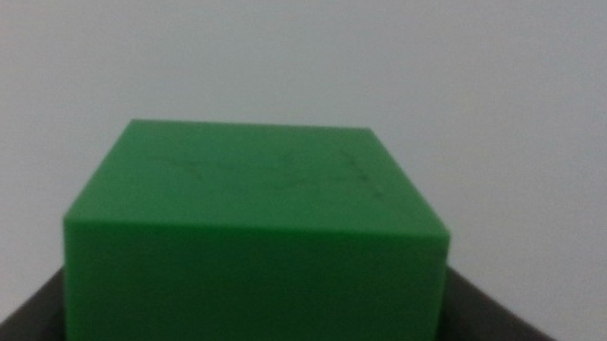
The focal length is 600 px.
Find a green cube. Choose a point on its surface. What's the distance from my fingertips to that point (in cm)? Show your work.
Where the fingertips would meet: at (244, 287), depth ~ 11.9 cm
Green cube: at (251, 243), depth ~ 8.7 cm
Forward = object depth - fingertip depth = 8.7 - 11.9 = -3.2 cm
Right of the fingertips ~ 0.0 cm
Down from the fingertips ~ -1.5 cm
Distance = sqrt(forward**2 + right**2 + down**2) = sqrt((-3.2)**2 + 0.0**2 + (-1.5)**2) = 3.5 cm
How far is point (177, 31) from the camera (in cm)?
20.7
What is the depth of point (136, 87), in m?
0.21
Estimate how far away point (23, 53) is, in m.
0.21
